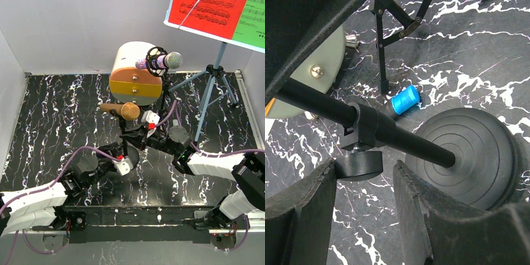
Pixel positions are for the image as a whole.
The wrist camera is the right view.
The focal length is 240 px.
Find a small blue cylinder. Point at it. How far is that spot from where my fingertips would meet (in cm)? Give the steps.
Where the fingertips would meet: at (364, 163), depth ≈ 14.9 cm
Small blue cylinder: at (405, 99), depth ≈ 29.4 cm
Ahead = object depth - fingertip depth = 29.4 - 14.9 = 14.5 cm
Right of the fingertips ≈ 4.8 cm
Down from the fingertips ≈ -6.1 cm
Distance = sqrt(ahead^2 + right^2 + down^2) = sqrt(14.5^2 + 4.8^2 + (-6.1)^2) = 16.4 cm
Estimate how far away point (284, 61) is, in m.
0.09
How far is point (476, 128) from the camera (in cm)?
21.8
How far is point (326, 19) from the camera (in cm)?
8.1
